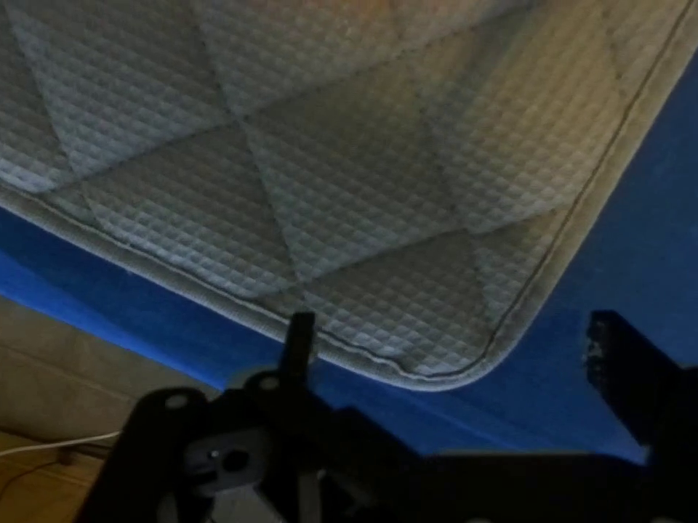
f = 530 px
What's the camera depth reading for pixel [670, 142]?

It's 16.4 centimetres away.

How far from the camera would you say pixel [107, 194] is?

Depth: 17.4 centimetres.

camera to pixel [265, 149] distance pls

Depth: 16.6 centimetres.

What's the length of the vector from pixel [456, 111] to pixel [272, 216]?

Around 6.5 centimetres, point to point.

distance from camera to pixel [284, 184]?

It's 16.8 centimetres away.

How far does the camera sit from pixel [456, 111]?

16.1 centimetres, roughly.

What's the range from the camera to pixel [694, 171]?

The camera is 16.6 centimetres from pixel [694, 171].

